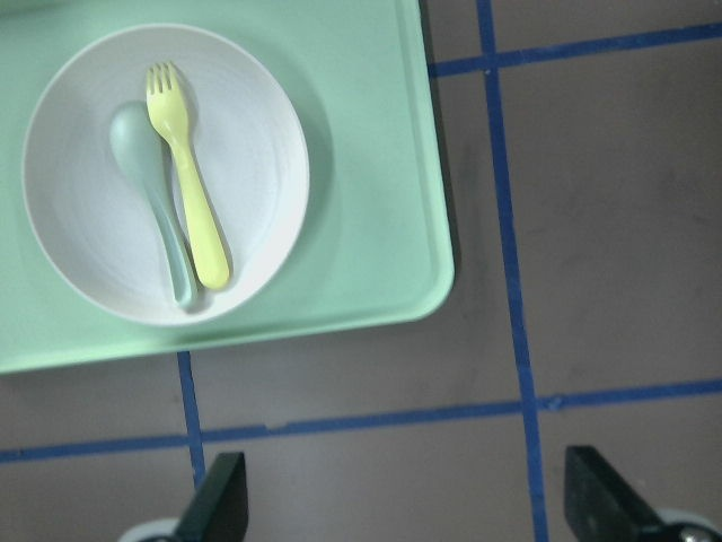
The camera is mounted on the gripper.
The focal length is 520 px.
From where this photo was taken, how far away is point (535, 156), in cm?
35.9 centimetres
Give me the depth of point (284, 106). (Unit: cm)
35.0 centimetres
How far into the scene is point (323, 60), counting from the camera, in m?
0.363 metres
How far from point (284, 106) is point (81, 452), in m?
0.294 metres
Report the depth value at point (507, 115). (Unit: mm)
359 millimetres
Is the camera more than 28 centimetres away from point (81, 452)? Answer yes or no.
yes
